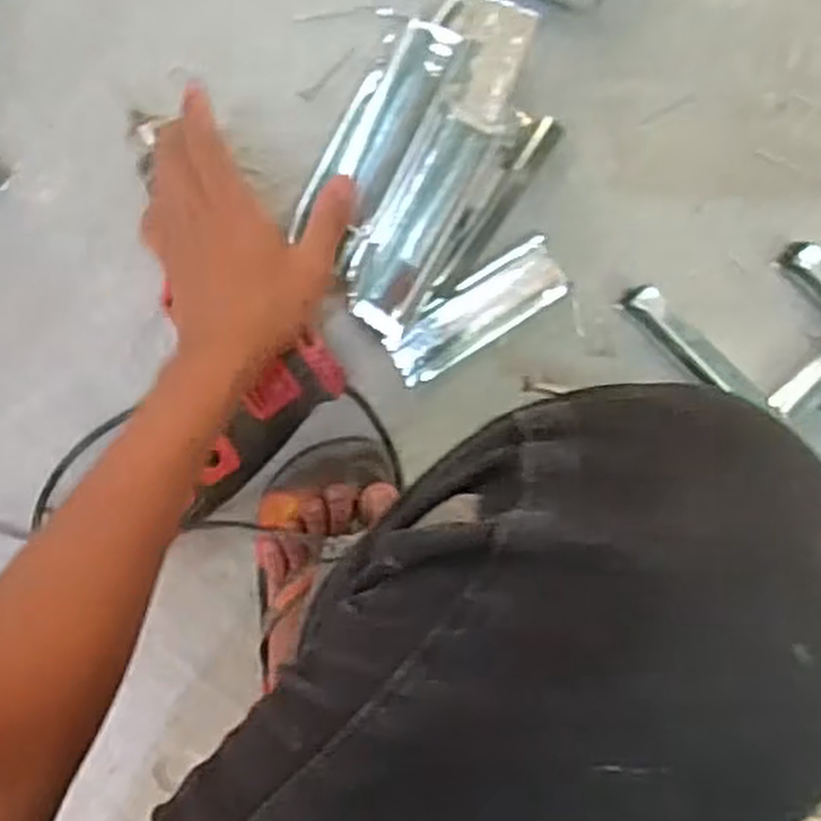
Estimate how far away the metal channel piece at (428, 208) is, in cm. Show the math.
Edge pixels: (510, 109), (382, 336)
Actual size ~ 17.6 cm
Size in the image = sqrt((510 - 382)**2 + (336 - 109)**2) = 261 px
Focal length ~ 900 px
Distance = focal length * actual size / size in the image = 900 * 17.6 / 261 = 60.7 cm
